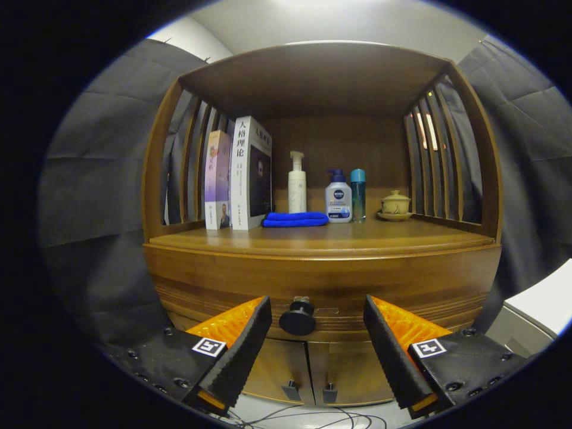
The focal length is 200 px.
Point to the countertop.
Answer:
[319, 238]

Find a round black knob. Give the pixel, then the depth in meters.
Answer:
(297, 320), 0.159 meters

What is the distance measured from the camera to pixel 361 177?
0.429 m

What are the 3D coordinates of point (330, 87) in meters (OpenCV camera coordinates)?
(0.089, -0.357, 0.371)

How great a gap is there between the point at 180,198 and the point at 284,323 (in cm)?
34.2

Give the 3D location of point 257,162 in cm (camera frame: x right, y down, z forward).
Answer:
(-6.8, -13.1, 42.1)

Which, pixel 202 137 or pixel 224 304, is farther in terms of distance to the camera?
pixel 202 137

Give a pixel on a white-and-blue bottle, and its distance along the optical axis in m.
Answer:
(338,199), 0.424 m

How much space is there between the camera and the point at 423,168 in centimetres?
38.1

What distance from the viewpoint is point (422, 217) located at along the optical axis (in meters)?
0.395

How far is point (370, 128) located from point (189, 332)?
659mm

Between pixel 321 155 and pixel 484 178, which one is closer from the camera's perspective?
pixel 484 178

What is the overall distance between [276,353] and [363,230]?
0.264 metres

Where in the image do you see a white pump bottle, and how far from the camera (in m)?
(297, 190), 0.454 m

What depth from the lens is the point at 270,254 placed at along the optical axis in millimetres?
212

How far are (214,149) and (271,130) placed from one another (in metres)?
0.274

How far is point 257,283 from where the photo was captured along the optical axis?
208mm

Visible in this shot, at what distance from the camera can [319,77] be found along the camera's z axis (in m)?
0.325

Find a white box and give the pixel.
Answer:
[546,310]

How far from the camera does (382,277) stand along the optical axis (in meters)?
0.175

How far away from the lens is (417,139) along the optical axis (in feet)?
1.283

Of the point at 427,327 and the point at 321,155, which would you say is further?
the point at 321,155

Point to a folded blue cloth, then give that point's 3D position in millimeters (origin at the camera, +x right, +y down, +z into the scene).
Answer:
(295, 217), at (18, 6, 398)
